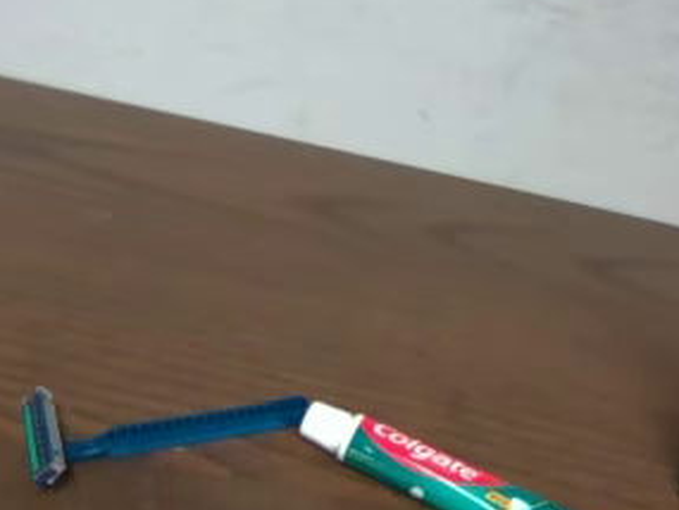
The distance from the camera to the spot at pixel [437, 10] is 0.562 m.
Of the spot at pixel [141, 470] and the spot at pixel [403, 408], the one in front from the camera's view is the spot at pixel [141, 470].
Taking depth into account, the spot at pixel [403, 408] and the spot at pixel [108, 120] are 0.345 m apart.
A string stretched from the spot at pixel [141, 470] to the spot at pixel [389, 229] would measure 0.261 m.
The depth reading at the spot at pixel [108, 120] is 0.593 m.
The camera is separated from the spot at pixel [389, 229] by 0.525 m.
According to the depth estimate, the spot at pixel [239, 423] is 0.341 m from the camera.
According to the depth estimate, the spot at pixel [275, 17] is 0.578 m from the camera.
